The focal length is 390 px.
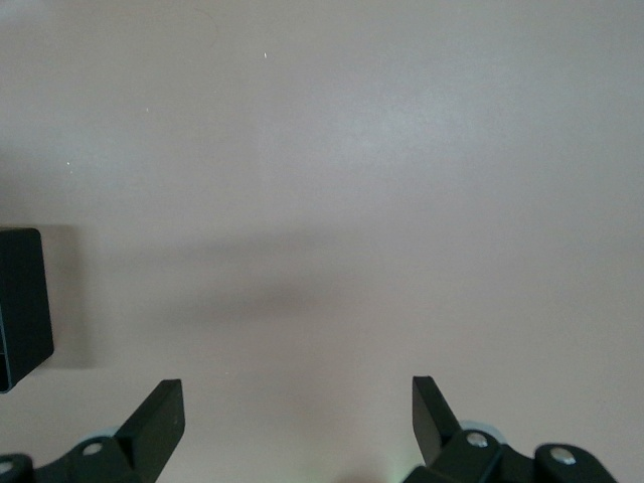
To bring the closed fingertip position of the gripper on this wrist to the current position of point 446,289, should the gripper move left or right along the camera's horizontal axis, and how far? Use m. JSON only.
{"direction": "right", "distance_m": 0.205}

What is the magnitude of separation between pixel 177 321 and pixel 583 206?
670mm

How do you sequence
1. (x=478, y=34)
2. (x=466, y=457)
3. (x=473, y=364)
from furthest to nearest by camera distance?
(x=473, y=364)
(x=478, y=34)
(x=466, y=457)

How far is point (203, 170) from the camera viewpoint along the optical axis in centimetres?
60.2

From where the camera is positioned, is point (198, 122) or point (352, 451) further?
point (352, 451)

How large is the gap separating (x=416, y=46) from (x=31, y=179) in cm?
62.8

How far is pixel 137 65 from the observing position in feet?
1.894

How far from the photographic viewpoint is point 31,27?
0.574 meters

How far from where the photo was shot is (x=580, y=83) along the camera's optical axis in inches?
21.92

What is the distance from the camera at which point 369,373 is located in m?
0.653

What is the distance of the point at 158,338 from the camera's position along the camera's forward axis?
657 millimetres

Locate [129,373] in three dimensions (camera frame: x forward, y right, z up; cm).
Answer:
(67.1, -33.9, -22.7)

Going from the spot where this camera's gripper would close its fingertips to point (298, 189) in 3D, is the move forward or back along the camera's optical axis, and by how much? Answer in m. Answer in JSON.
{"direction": "forward", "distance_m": 0.438}

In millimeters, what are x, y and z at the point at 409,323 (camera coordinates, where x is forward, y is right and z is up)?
(634, 138, -131)

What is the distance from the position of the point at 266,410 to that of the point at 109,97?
0.566 m

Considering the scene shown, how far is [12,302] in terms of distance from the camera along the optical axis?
55.6 cm

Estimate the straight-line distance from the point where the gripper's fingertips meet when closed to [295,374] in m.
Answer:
0.523

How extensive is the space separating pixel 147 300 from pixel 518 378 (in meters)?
0.632

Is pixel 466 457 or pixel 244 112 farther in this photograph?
pixel 244 112

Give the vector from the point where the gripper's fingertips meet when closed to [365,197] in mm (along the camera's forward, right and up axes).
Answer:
(436, 74, 129)

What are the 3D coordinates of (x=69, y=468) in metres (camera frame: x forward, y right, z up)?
(0.097, -0.064, -0.057)

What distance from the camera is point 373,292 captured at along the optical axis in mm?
627

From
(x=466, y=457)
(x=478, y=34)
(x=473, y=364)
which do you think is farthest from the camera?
(x=473, y=364)

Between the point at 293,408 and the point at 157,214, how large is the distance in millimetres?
396

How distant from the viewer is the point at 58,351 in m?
0.668

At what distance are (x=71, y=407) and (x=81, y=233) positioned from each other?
1.040 ft
